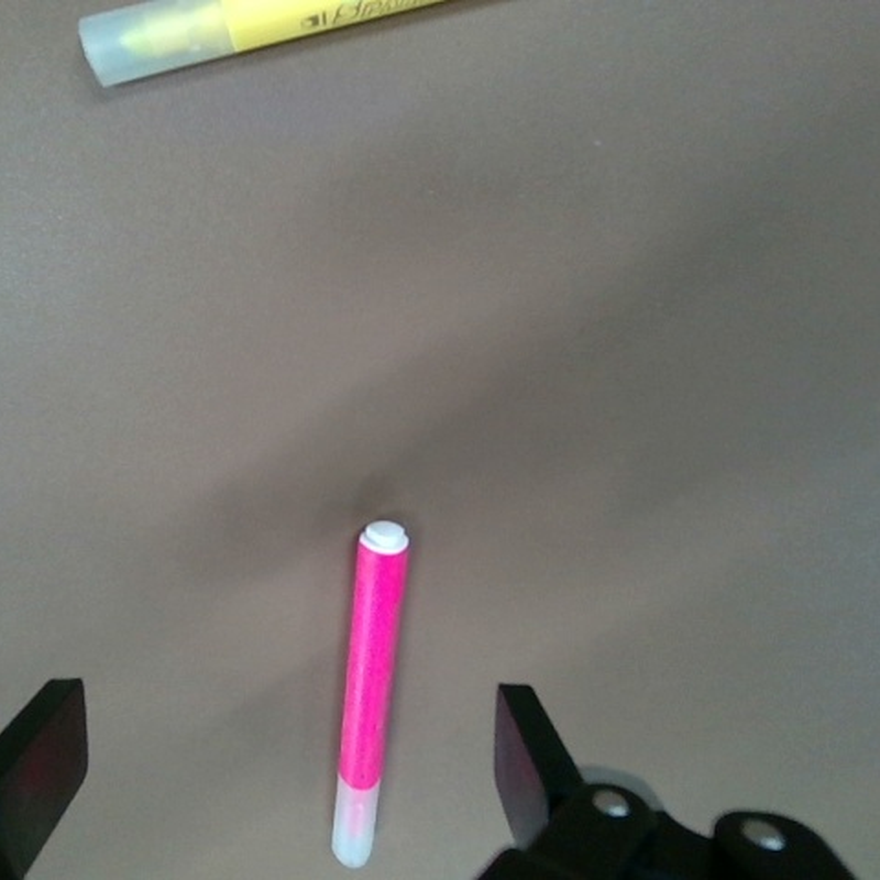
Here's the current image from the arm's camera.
If this image had been mistakenly mirrored left-to-right, on which side of the yellow pen @ (151, 37) would the magenta pen @ (380, 572) appear, left or right?
left

If the yellow pen @ (151, 37) were moved halfway toward the magenta pen @ (380, 572), would it then be right of the magenta pen @ (380, 572) in the camera's view?
no

